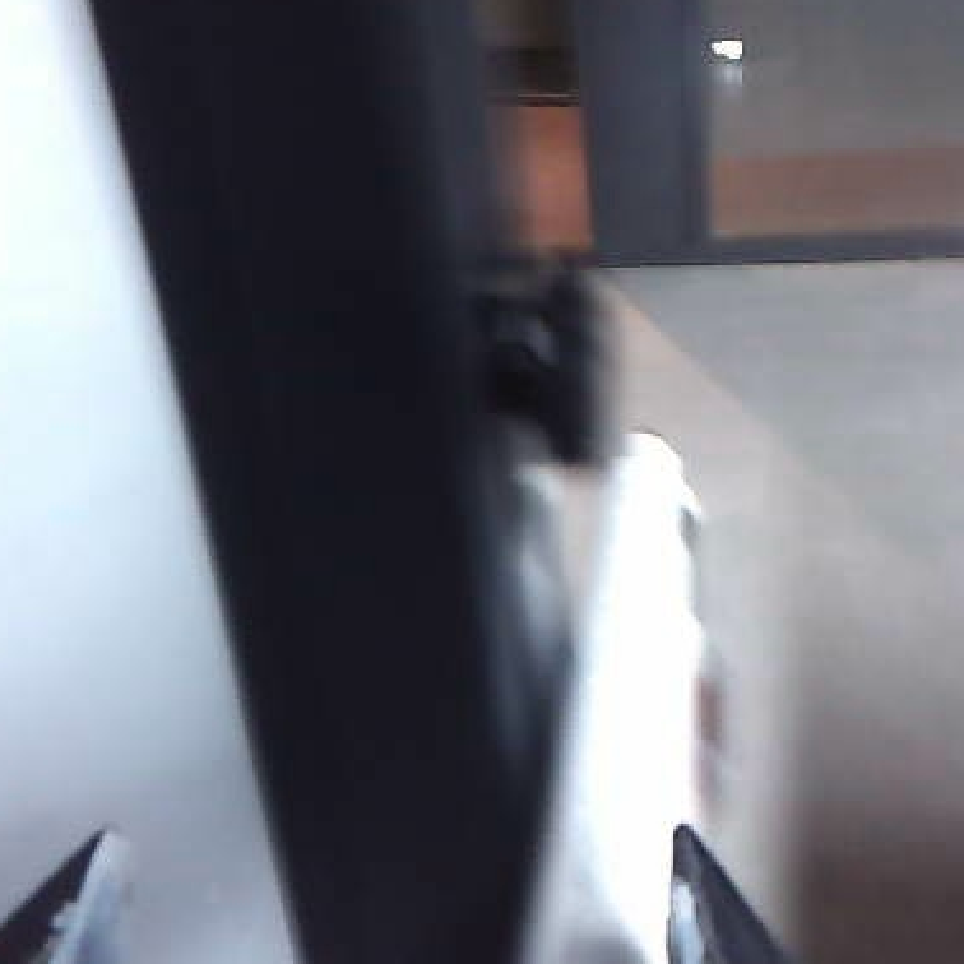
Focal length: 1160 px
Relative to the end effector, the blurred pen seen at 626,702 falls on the right.
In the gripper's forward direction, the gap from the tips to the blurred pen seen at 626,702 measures thirty-nine millimetres.
